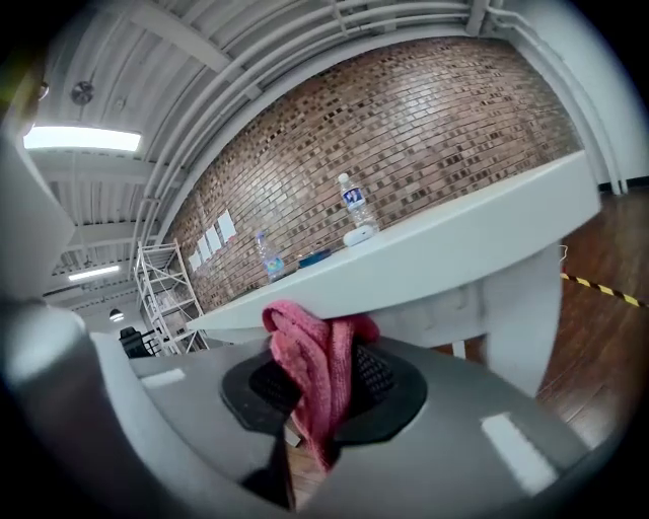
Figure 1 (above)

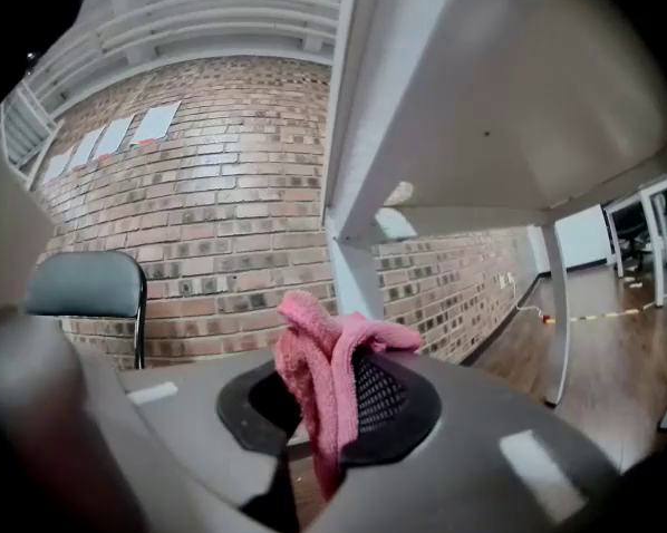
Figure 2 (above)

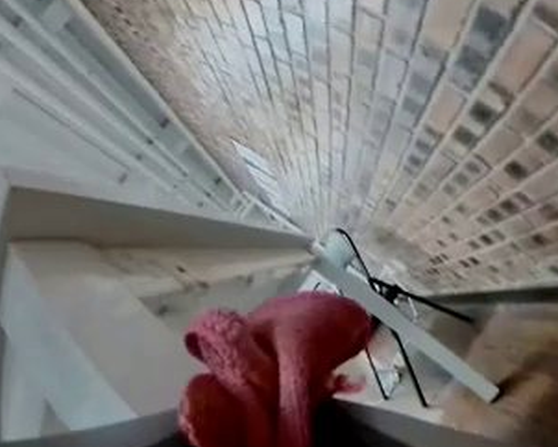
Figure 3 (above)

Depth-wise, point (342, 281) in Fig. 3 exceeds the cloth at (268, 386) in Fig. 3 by 26.9 inches.
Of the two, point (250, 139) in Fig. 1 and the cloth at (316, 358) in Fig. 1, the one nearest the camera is the cloth at (316, 358) in Fig. 1.
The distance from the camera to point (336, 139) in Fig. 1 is 38.9 inches.
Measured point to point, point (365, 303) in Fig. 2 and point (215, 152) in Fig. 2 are 30.1 inches apart.
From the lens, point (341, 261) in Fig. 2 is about 7.8 inches away.
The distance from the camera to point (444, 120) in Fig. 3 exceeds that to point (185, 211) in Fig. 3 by 10.9 inches.
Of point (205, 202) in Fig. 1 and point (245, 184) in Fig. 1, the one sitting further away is point (205, 202) in Fig. 1.
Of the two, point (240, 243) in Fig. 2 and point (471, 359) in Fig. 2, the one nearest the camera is point (240, 243) in Fig. 2.
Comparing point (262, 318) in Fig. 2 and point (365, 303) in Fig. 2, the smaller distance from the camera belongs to point (365, 303) in Fig. 2.
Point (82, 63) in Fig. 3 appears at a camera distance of 56.7 inches.
